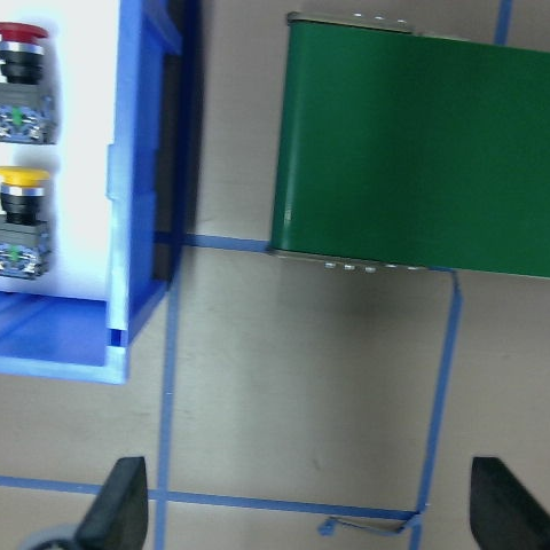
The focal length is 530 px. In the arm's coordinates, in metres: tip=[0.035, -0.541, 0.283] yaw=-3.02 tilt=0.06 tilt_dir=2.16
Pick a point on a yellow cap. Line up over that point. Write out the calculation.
Yellow cap: pixel (18, 177)
Spot straight below the gripper: (280, 288)
Gap right in the picture: about -0.184 m
Gap up in the picture: about 0.095 m
Picture right, in the arm's axes = (cos(yaw), sin(yaw)) = (cos(-3.02), sin(-3.02)) = (-0.993, -0.121)
Picture up, in the arm's axes = (-sin(yaw), cos(yaw)) = (0.121, -0.993)
Move = gap right * picture right + gap up * picture up = -0.184 * (-0.993, -0.121) + 0.095 * (0.121, -0.993) = (0.194, -0.072) m
Goal = tip + move = (0.035, -0.541) + (0.194, -0.072) = (0.229, -0.613) m
Distance to move = sqrt(0.194^2 + (-0.072)^2) = 0.207 m
Already lined up (within 0.02 m)? 0.207 >= 0.02, so no
